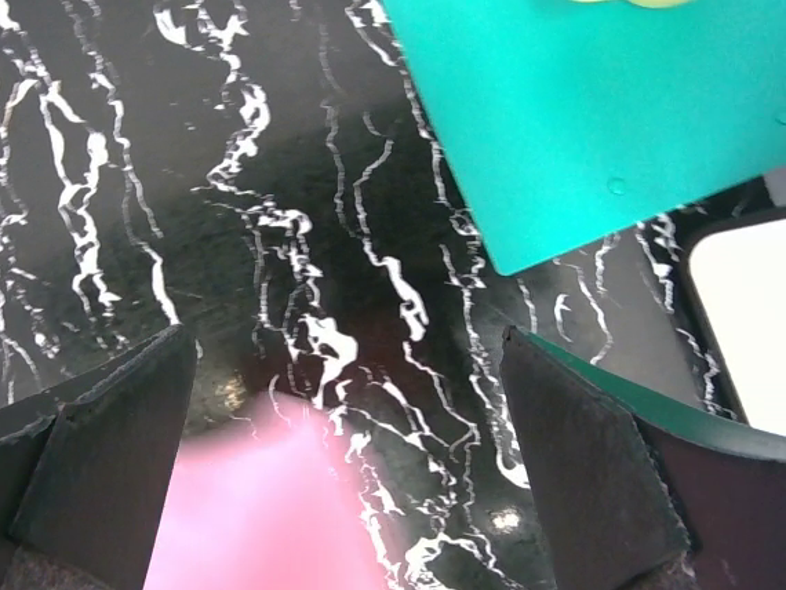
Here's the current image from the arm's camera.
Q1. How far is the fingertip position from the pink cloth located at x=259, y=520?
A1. approx. 24.3 cm

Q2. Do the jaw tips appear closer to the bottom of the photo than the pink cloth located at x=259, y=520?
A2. no

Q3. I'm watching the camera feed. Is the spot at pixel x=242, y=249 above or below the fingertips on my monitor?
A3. above

